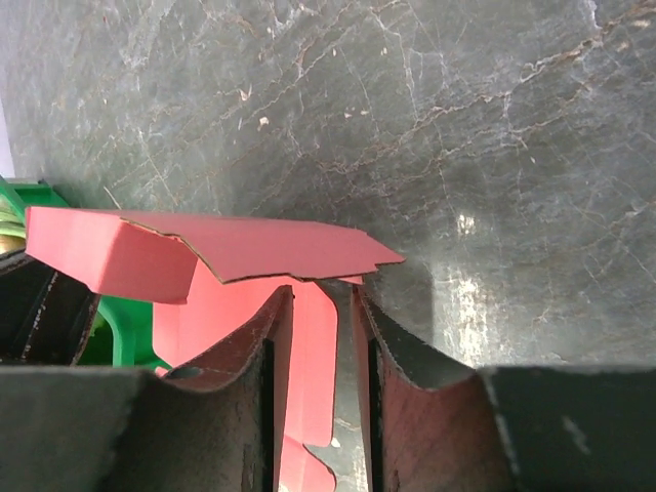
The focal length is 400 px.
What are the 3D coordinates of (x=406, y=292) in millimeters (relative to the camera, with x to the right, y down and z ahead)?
(40, 23, 198)

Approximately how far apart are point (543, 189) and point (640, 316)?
0.06m

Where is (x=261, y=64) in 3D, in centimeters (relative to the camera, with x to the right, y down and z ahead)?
(-3.9, -11.0, 24.0)

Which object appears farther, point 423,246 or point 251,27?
point 251,27

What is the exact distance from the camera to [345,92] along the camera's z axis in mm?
204

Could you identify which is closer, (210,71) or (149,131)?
(210,71)

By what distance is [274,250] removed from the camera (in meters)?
0.11

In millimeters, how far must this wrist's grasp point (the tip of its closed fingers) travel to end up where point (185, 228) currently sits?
59

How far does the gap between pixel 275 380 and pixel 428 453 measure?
5.1 centimetres

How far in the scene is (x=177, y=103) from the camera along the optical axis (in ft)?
0.99

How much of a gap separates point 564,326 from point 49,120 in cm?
58.3

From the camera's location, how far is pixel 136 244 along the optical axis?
121 millimetres

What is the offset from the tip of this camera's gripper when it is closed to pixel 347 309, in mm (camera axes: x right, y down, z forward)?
(14, 16, 74)

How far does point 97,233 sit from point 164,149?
0.728 ft

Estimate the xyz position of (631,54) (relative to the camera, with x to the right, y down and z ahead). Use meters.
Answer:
(0.100, -0.063, 0.130)

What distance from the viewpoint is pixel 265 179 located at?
0.827ft

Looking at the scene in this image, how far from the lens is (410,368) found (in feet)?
0.25

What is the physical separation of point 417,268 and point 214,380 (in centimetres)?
13.9

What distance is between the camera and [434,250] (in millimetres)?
186

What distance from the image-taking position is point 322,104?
215 mm

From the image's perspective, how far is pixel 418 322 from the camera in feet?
0.64

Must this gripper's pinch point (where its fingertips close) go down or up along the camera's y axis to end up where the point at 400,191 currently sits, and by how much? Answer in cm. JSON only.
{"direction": "up", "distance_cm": 4.5}

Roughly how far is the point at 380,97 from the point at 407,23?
0.03 m

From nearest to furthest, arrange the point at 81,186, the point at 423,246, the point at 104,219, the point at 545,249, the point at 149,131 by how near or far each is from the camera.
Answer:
the point at 104,219
the point at 545,249
the point at 423,246
the point at 149,131
the point at 81,186

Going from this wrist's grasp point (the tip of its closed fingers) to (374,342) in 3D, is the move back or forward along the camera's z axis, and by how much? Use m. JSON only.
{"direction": "back", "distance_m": 0.057}

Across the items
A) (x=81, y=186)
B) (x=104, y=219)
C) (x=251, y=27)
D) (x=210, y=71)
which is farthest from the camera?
(x=81, y=186)
